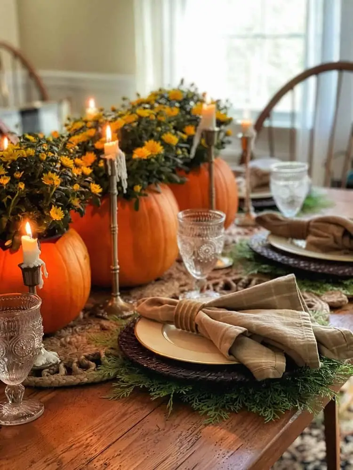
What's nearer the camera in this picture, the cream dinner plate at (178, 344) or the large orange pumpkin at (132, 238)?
cream dinner plate
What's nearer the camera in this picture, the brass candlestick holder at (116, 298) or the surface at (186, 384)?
surface at (186, 384)
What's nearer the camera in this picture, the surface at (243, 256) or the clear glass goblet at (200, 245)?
clear glass goblet at (200, 245)
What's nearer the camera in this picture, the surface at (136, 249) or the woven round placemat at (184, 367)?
woven round placemat at (184, 367)
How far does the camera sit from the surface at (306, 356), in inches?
60.5
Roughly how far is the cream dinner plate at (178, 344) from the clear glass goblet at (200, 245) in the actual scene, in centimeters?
28.5
